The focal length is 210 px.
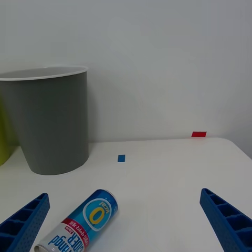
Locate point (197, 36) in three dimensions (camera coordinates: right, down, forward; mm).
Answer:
(184, -229, 545)

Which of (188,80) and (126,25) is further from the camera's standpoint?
(188,80)

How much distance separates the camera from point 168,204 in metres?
0.386

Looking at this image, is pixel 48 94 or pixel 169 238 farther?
pixel 48 94

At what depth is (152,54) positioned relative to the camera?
55.9cm

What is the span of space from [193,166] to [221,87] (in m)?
0.251

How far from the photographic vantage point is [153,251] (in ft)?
0.964

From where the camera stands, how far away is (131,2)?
1.684 feet

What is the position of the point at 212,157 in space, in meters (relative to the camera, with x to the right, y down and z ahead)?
(0.226, 0.084, 0.537)

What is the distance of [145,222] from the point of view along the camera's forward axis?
346 millimetres

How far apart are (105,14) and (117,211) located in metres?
0.459

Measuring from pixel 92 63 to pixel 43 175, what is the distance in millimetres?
316

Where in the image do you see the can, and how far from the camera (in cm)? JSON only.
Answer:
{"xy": [78, 234], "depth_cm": 27.5}

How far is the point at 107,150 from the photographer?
0.591 meters

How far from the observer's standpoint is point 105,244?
0.308 metres

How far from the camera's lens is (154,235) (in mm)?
322

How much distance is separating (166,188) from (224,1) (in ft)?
1.537

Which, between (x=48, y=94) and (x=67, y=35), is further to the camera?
(x=67, y=35)
